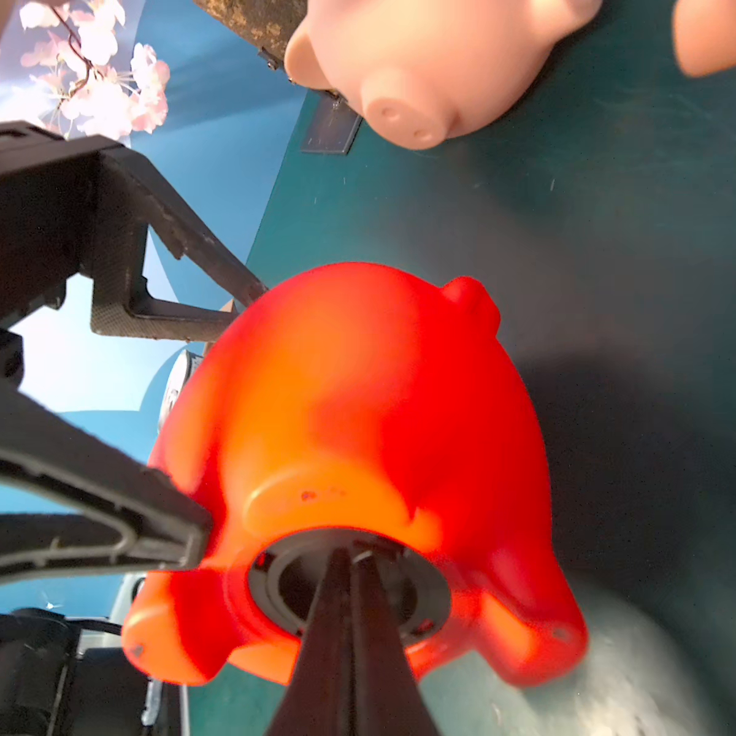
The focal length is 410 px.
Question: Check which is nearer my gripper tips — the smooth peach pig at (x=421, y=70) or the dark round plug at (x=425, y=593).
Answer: The dark round plug

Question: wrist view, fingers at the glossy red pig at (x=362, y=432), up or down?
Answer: Up

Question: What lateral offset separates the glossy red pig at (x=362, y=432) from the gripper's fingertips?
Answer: Right: 0.4 cm

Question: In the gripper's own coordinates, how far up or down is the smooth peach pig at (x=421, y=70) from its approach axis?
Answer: Up: 10.5 cm

